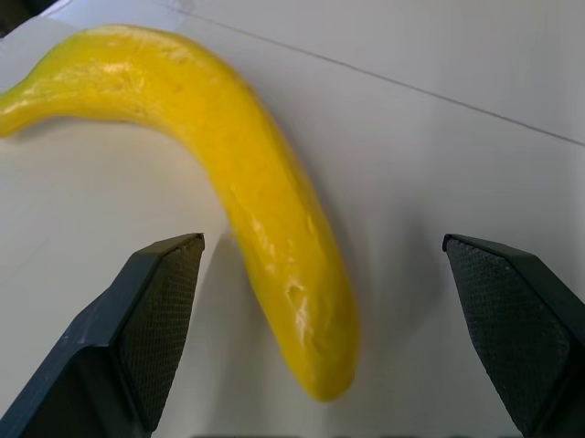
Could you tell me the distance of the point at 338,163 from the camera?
0.124 metres

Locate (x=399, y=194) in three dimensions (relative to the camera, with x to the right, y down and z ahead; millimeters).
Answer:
(35, -8, 117)

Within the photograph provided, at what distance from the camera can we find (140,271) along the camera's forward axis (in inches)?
2.75

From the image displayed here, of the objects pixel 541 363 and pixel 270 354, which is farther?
pixel 270 354

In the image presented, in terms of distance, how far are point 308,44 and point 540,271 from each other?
12.8 centimetres

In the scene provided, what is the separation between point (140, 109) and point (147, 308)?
0.078 m

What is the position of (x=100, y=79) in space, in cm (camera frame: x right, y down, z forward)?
(-6.5, -4.8, 12.1)

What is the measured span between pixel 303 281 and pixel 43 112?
118mm

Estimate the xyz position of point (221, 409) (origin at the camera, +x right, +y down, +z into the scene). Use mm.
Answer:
(-18, 47, 89)

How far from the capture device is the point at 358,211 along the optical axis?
0.114m

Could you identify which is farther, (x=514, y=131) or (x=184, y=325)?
(x=514, y=131)

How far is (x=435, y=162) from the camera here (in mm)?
123

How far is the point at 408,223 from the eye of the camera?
11.2 centimetres

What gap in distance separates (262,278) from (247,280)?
0.015 m

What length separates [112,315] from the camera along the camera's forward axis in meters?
0.060

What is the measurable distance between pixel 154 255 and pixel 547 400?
7.7 cm

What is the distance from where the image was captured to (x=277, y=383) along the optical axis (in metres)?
0.091

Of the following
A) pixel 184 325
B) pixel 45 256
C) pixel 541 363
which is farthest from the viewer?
pixel 45 256

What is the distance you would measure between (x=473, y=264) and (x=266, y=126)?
0.064 metres

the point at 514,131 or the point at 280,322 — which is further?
the point at 514,131

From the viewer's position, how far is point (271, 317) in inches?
3.44

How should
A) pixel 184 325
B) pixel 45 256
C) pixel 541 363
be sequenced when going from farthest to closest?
pixel 45 256 > pixel 184 325 > pixel 541 363

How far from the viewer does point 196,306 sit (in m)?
0.100
